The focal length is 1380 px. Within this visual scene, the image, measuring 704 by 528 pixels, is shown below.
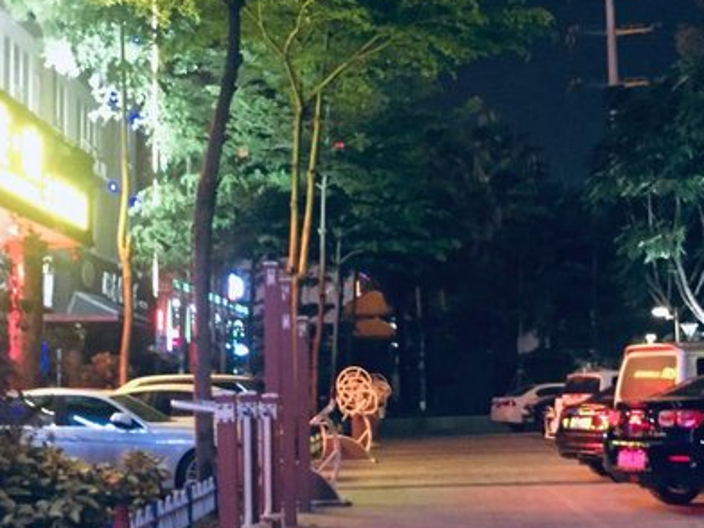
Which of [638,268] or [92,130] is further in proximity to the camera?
[638,268]

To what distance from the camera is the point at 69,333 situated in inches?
1077

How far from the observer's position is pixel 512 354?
50.9 meters

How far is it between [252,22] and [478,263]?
28784mm

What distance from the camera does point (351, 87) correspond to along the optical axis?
74.6 ft

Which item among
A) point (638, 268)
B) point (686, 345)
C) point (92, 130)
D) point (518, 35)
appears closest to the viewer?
point (686, 345)

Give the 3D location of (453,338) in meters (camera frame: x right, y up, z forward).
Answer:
(3.76, -2.76, 51.15)

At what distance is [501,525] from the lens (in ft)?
45.0

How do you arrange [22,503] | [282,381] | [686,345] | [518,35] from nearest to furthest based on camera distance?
[22,503], [282,381], [686,345], [518,35]

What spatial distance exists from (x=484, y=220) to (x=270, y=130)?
23.2 metres

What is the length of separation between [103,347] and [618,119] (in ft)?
44.8

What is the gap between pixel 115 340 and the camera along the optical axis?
32950mm

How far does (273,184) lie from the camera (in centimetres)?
2764

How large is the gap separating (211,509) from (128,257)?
12553 millimetres

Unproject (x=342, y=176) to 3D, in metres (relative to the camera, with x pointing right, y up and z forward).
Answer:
(-0.20, 1.81, 28.77)

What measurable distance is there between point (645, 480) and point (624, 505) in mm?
943

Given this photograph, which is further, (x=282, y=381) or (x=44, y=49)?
(x=44, y=49)

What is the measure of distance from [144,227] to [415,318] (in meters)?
24.2

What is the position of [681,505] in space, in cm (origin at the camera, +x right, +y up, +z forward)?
(370, -271, 1543)

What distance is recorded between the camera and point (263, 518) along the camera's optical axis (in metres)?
11.0

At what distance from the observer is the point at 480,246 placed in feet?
159

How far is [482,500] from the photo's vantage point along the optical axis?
16.8 metres

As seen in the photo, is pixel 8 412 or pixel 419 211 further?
pixel 419 211
